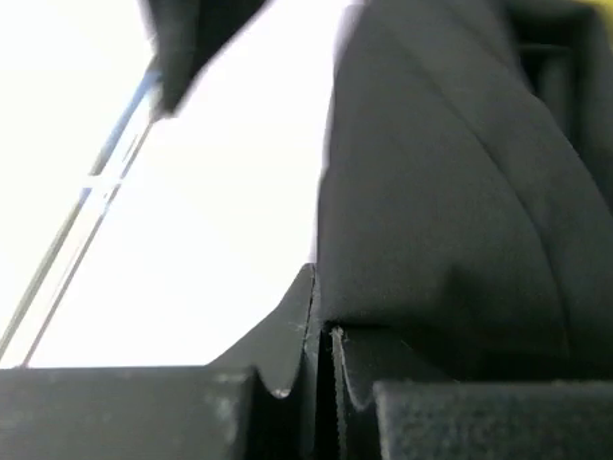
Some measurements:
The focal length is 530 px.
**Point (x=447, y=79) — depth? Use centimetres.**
15.1

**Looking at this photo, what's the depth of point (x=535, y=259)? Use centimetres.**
12.6

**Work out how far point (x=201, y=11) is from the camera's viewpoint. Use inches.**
8.0

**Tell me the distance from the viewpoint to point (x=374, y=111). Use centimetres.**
14.0

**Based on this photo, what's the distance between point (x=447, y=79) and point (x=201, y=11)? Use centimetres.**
10.5

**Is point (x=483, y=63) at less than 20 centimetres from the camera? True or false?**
true

